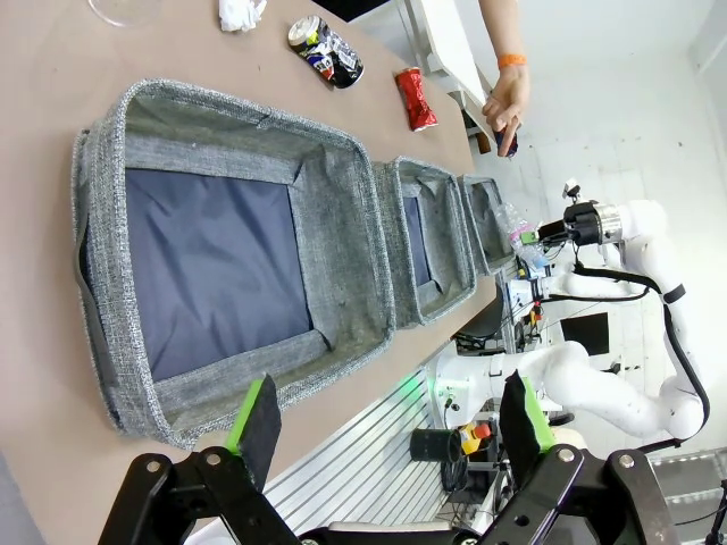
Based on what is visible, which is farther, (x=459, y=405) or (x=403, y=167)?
(x=459, y=405)

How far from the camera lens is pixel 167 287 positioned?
0.29 meters

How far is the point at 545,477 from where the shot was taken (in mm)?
86

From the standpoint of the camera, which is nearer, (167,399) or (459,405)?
(167,399)

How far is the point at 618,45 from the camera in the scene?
8.650 ft

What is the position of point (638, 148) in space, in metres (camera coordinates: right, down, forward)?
(2.335, -1.125, 2.888)

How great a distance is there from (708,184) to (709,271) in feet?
2.46

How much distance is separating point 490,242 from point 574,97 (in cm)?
298.2

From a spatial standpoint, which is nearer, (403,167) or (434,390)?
(403,167)

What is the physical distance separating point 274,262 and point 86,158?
214mm

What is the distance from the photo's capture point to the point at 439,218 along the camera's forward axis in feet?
2.46

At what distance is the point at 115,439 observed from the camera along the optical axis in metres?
0.24

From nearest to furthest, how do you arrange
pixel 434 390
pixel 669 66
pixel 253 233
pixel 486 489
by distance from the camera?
pixel 253 233 < pixel 434 390 < pixel 486 489 < pixel 669 66

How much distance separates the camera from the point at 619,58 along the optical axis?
278.8cm

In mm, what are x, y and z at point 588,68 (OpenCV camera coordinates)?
(1985, -1888, 2990)

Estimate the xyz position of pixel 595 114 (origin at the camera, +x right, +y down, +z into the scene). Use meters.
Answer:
(2.006, -1.451, 3.043)

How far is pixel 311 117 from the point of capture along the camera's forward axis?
49.6 cm

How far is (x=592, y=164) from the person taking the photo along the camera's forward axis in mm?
3132

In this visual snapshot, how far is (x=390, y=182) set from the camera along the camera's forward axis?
48.7 centimetres

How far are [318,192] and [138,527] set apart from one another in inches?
16.09

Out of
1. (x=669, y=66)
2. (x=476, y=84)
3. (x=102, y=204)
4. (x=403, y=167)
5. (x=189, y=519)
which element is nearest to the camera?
(x=189, y=519)

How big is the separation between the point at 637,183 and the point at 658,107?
2.416 ft

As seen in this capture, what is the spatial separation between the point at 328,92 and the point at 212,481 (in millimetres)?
551
